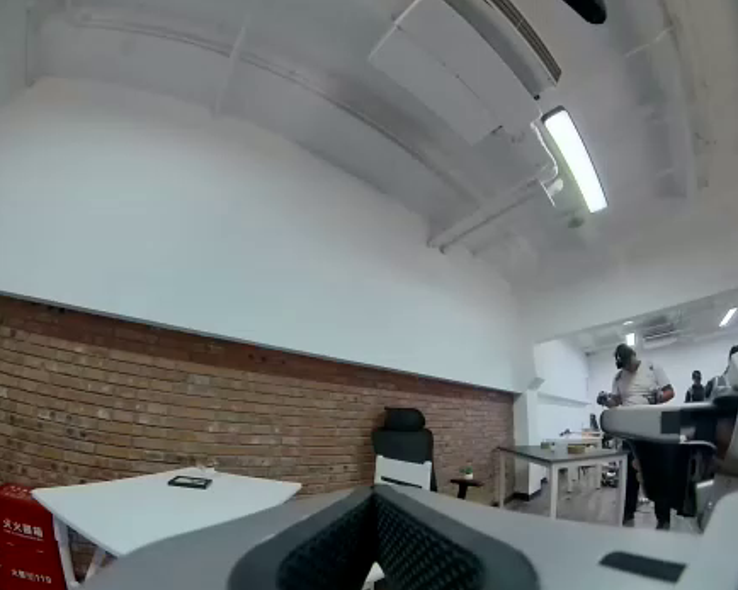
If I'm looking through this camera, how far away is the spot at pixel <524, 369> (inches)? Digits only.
113.6
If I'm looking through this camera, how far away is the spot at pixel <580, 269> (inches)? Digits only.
110.7
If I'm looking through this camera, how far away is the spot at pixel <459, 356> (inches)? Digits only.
87.4
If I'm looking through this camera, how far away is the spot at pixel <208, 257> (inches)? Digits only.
50.5
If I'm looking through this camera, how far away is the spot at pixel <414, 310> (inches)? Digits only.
81.5
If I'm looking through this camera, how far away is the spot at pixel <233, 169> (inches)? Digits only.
62.1
